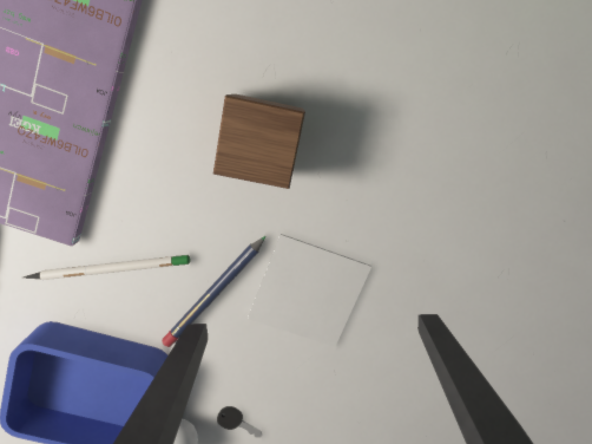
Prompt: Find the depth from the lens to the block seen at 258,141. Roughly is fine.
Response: 290 millimetres

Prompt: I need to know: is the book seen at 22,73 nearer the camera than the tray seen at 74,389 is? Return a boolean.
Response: True

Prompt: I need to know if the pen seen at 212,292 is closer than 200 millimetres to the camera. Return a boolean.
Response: False

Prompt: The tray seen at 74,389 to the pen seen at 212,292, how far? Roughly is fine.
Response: 165 millimetres

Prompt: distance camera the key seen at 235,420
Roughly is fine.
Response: 419 millimetres

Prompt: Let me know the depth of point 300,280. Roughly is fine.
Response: 376 millimetres

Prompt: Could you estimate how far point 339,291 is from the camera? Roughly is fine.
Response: 380 millimetres

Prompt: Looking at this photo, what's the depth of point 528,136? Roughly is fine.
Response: 344 millimetres

